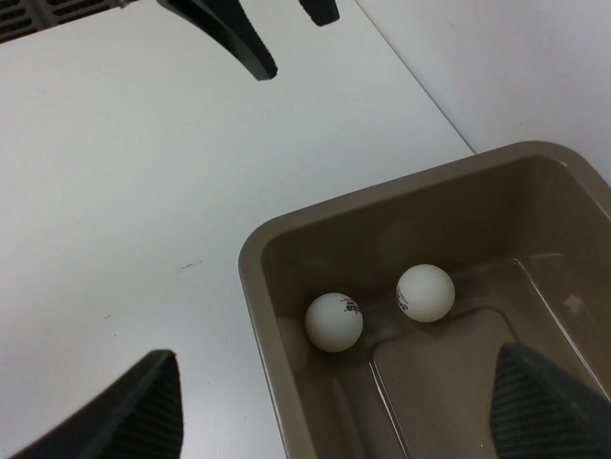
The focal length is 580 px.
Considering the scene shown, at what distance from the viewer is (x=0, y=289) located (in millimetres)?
474

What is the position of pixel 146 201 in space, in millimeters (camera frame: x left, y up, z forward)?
(140, 25, 512)

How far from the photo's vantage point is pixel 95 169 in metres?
0.543

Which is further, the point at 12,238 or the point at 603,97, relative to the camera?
the point at 12,238

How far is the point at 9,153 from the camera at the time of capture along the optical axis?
573mm

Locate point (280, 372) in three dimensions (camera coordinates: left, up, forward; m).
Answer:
(0.013, -0.075, 0.302)

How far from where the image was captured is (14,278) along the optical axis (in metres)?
0.479

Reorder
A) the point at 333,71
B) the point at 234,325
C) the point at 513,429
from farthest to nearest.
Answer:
the point at 333,71 → the point at 234,325 → the point at 513,429

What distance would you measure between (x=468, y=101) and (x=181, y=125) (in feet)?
0.883

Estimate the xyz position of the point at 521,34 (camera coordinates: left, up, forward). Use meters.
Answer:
(-0.146, 0.132, 0.393)

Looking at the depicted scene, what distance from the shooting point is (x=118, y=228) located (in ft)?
1.627

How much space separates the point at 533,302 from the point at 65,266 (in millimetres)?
365

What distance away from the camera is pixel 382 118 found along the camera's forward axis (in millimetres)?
538

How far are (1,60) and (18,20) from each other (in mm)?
220

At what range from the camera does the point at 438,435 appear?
354mm

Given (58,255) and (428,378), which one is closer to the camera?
(428,378)

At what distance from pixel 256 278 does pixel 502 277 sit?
0.619 ft

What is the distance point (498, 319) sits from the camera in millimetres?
399

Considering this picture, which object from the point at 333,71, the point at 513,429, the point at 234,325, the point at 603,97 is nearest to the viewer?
the point at 513,429

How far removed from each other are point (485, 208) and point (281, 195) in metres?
0.182

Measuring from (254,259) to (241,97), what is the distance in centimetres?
27.8

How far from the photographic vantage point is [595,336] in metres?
0.364

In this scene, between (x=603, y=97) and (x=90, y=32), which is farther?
(x=90, y=32)
